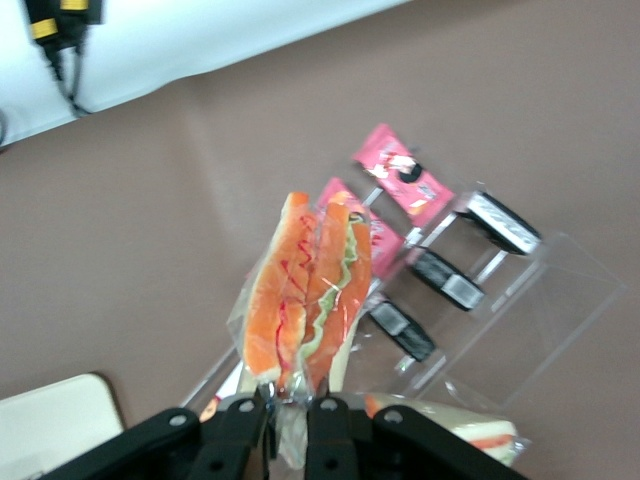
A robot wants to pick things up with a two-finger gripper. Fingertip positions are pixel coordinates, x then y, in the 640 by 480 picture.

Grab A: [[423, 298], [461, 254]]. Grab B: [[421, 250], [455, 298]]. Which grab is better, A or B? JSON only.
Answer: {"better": "A", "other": "too_narrow"}

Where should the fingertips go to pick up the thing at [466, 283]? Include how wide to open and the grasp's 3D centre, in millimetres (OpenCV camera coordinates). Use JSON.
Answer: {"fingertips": [[424, 295], [456, 256]], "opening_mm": 53, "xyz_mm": [122, 37, 405]}

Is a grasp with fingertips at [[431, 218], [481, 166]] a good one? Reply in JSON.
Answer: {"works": false, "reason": "slips"}

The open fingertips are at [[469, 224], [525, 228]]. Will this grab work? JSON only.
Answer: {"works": false, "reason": "too_narrow"}

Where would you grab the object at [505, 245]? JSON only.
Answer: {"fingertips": [[475, 243], [510, 202]]}

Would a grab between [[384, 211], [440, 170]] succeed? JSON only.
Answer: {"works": true}

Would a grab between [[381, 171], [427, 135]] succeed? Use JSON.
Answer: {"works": false, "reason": "finger_hits_object"}

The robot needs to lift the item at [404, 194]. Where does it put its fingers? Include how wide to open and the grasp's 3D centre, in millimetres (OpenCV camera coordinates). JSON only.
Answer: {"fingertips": [[379, 197], [421, 158]], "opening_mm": 70, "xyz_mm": [94, -78, 480]}

